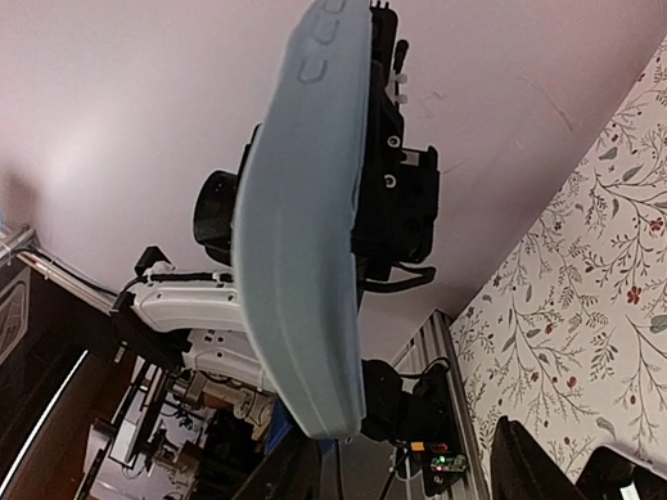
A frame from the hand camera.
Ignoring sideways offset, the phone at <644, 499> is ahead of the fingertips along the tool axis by 6.9 centimetres.
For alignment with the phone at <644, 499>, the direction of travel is right.
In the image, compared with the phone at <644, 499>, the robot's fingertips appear higher.
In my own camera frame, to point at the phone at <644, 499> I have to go down.
